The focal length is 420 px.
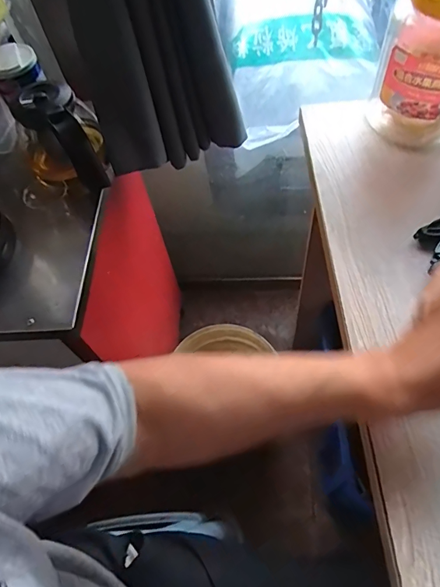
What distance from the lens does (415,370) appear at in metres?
0.290

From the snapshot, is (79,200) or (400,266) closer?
(400,266)

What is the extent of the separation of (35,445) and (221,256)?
3.273ft

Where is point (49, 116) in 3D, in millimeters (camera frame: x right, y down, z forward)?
(-200, -209, 499)

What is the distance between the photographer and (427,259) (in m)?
0.416

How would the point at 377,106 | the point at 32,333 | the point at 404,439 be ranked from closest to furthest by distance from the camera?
the point at 404,439 < the point at 32,333 < the point at 377,106

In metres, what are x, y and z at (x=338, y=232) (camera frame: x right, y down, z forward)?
(0.129, -0.065, 0.443)

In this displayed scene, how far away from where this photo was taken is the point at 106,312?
113.0cm

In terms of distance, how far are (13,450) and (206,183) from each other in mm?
896

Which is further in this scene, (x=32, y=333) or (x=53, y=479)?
(x=32, y=333)

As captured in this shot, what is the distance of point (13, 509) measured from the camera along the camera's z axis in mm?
250

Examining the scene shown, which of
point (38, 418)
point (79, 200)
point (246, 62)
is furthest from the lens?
point (246, 62)

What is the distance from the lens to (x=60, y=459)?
26.3cm

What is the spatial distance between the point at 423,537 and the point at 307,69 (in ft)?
3.267

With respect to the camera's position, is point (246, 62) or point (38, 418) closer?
point (38, 418)

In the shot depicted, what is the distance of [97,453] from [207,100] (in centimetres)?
50.9

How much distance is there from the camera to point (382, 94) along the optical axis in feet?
1.570

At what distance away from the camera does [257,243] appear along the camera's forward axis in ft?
3.929

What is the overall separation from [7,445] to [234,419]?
0.155 metres

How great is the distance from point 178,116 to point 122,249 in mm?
468

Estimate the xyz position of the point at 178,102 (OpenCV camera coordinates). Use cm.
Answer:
(-6.1, -28.2, 61.6)

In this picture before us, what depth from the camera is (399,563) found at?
295 millimetres

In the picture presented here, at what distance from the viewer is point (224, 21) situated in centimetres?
112.8
